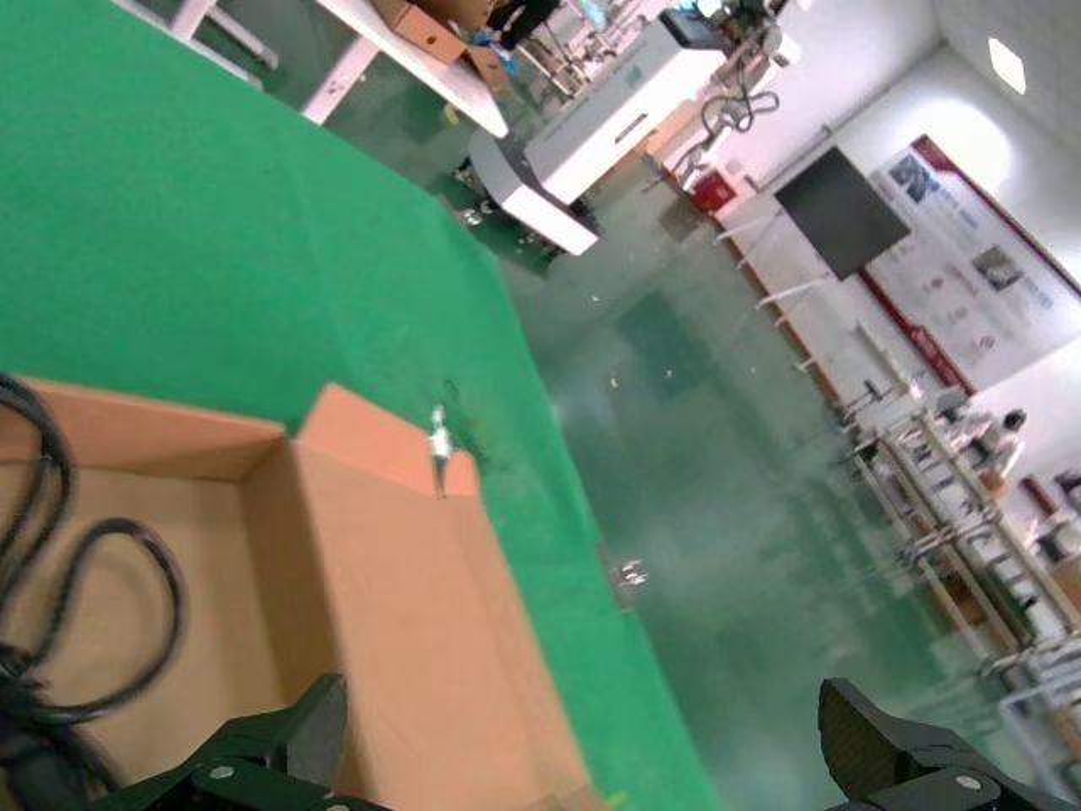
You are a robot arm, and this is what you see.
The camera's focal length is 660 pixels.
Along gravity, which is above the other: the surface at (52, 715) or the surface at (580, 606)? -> the surface at (52, 715)
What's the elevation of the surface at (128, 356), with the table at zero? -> 0 centimeters
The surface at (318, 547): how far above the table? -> 5 centimeters
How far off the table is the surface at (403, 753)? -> 4 centimeters
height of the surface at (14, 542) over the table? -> 3 centimeters
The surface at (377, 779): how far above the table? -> 5 centimeters
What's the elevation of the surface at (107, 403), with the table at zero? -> 5 centimeters
